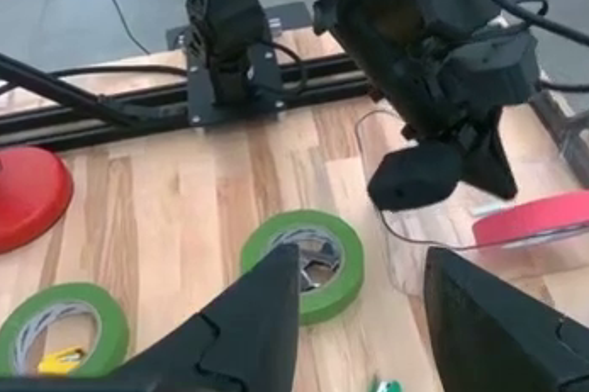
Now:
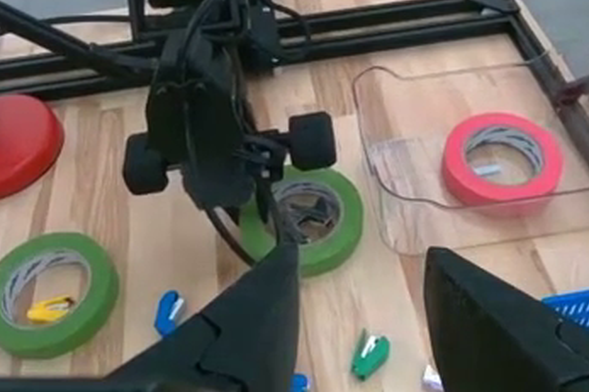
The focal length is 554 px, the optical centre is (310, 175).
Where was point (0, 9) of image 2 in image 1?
[11, 65]
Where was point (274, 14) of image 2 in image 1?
[276, 59]
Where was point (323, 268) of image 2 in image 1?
[331, 313]
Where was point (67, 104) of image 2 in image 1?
[75, 154]
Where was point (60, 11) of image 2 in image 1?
[66, 63]
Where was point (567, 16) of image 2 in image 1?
[566, 47]
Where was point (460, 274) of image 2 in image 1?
on the gripper
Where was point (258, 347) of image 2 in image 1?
on the gripper
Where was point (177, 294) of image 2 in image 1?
hidden
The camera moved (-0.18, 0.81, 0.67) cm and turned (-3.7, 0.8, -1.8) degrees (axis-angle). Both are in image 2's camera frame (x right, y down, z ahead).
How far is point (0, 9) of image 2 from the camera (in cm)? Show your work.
Match in image 1: (11, 65)
Lens distortion: small
Corrected for the turn = (11, 65) rotated by (3.7, -0.8, 1.8) degrees = (0, 17)
Parallax in y = 17 − 9 = 8 px, too small to triangulate
Depth ≈ 60.0 cm
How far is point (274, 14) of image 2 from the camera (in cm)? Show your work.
Match in image 1: (276, 59)
Lens distortion: small
Corrected for the turn = (276, 59) rotated by (3.7, -0.8, 1.8) degrees = (272, 20)
Parallax in y = 20 − 14 = 6 px, too small to triangulate
Depth ≈ 74.4 cm
